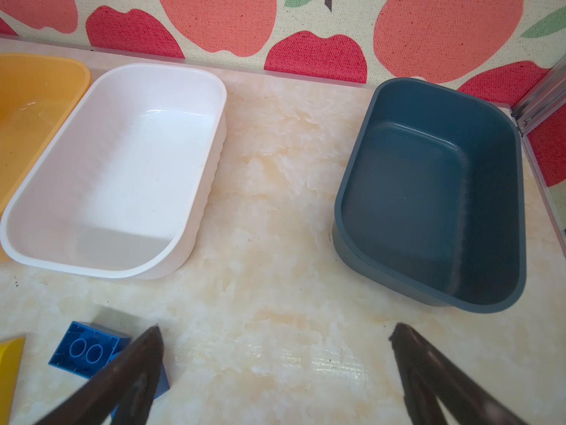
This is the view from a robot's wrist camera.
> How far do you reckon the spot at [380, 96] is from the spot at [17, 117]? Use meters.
around 0.503 m
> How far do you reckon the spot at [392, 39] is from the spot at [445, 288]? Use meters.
around 0.342 m
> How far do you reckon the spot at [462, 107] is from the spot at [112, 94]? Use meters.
around 0.452 m
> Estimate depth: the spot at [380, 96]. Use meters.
around 0.298 m
